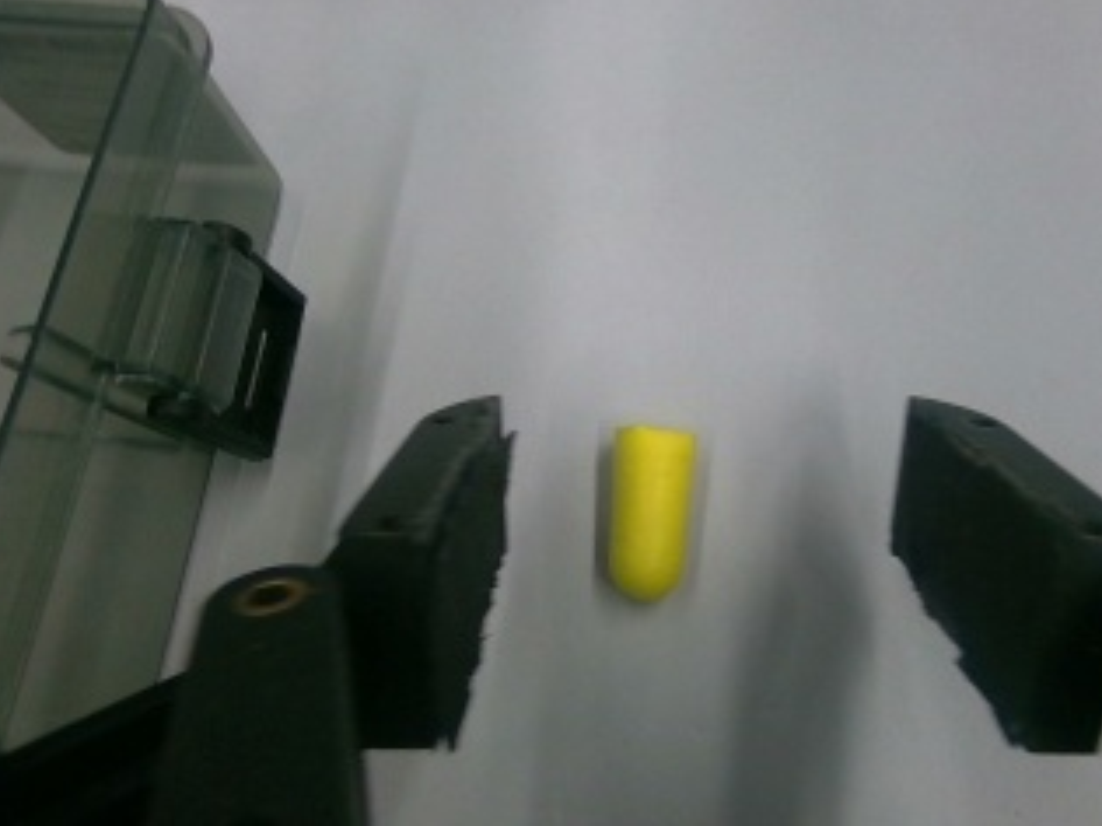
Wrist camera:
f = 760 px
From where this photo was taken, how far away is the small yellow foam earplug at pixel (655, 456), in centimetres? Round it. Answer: Close to 11 centimetres.
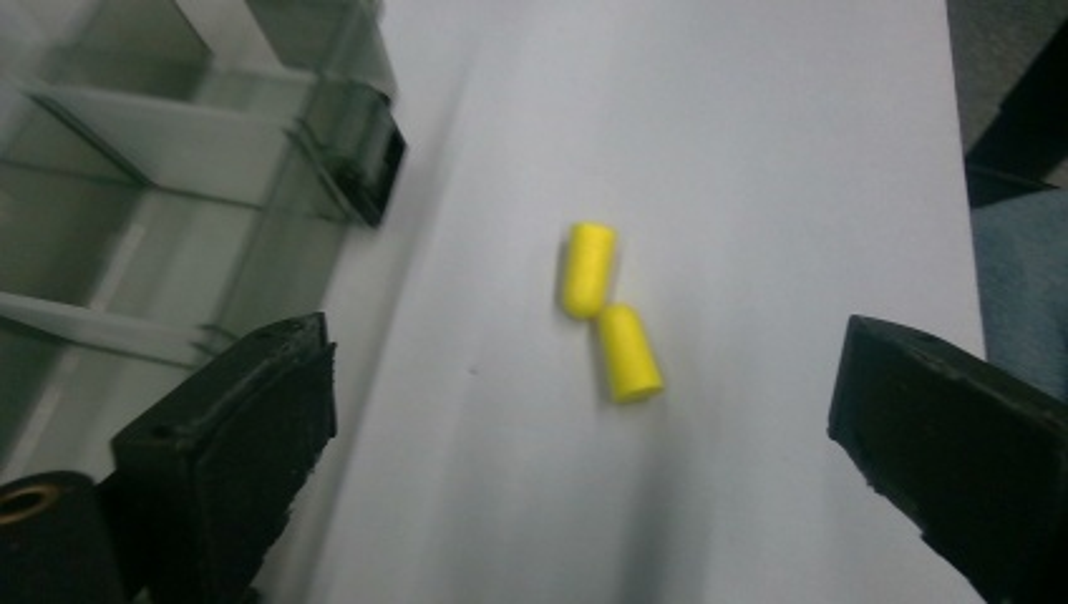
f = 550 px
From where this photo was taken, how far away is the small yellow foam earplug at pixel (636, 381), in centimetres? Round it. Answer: Close to 12 centimetres.
